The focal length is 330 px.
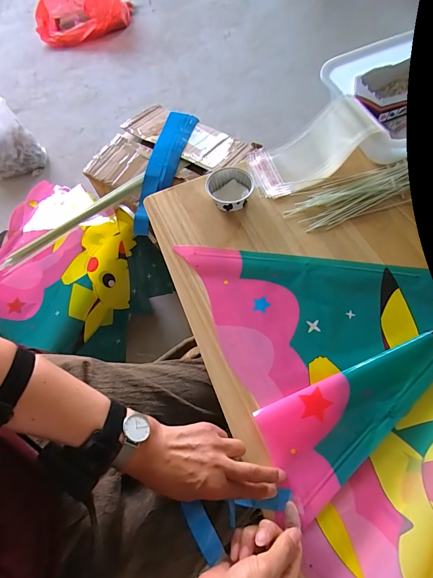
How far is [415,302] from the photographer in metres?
0.505

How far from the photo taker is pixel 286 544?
1.130 ft

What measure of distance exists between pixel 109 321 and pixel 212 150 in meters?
0.567

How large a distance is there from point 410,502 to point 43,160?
165.7 cm

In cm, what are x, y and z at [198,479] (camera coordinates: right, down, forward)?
(-2.0, 20.9, 36.2)

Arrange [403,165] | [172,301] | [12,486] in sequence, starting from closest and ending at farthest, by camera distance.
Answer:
[12,486] < [403,165] < [172,301]

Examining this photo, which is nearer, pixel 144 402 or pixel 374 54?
pixel 144 402

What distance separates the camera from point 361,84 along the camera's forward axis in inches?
25.71

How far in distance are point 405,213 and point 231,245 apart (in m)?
0.309

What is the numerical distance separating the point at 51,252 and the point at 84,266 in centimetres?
11.6

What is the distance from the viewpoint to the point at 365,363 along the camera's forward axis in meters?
0.458

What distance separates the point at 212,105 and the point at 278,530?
1.696 meters

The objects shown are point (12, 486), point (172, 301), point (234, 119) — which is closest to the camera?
point (12, 486)

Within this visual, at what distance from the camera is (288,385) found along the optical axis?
464mm

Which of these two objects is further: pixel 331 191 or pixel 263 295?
pixel 331 191

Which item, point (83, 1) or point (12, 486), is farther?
point (83, 1)

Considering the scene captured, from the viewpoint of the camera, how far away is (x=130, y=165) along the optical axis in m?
0.932

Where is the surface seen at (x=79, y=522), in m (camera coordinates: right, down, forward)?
(-0.159, 0.271, 0.382)

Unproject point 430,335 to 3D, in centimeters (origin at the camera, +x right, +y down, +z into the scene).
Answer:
(30.4, 6.5, 46.7)

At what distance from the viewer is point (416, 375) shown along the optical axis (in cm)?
44.7

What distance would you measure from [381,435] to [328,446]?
6.9 centimetres

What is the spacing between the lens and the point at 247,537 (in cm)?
35.9

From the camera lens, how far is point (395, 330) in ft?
1.590
